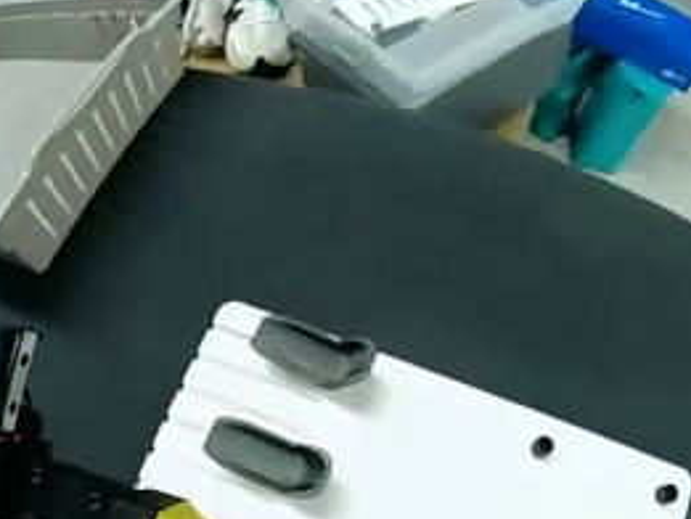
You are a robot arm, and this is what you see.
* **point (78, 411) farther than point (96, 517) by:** 18.7 cm.
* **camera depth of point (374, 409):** 29.2 cm.
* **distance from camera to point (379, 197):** 37.4 cm.
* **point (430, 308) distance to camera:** 33.0 cm.
